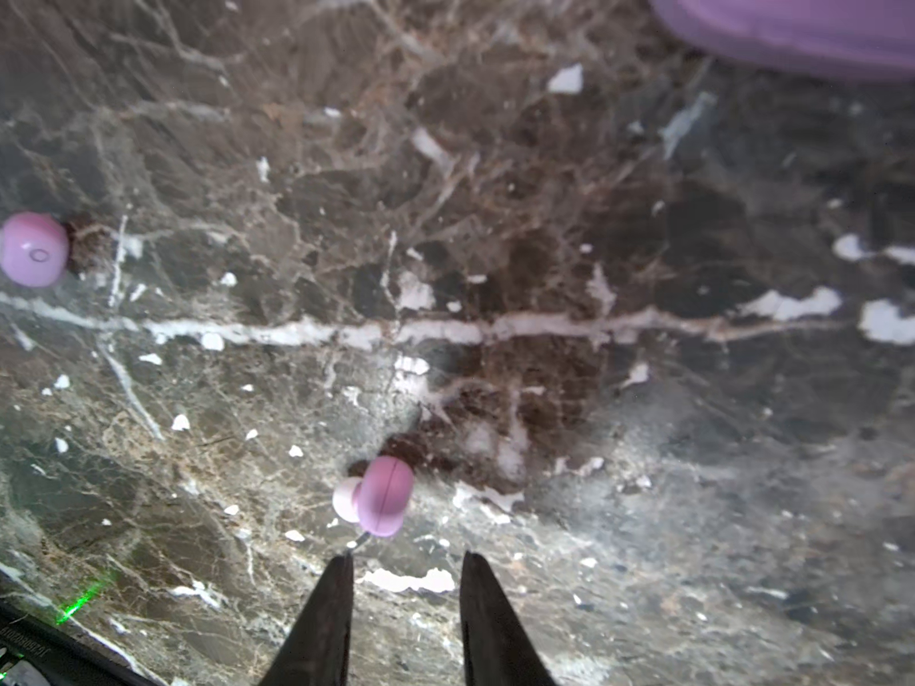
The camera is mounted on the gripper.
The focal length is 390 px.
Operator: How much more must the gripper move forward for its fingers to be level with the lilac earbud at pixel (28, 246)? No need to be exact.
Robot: ~54 millimeters
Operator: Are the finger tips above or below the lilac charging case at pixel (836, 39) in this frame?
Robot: below
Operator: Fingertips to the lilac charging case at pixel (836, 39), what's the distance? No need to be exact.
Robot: ~117 millimeters
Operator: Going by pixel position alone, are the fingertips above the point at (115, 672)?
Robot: yes
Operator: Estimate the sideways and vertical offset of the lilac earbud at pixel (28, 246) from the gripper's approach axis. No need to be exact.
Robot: 109 millimeters left; 64 millimeters up
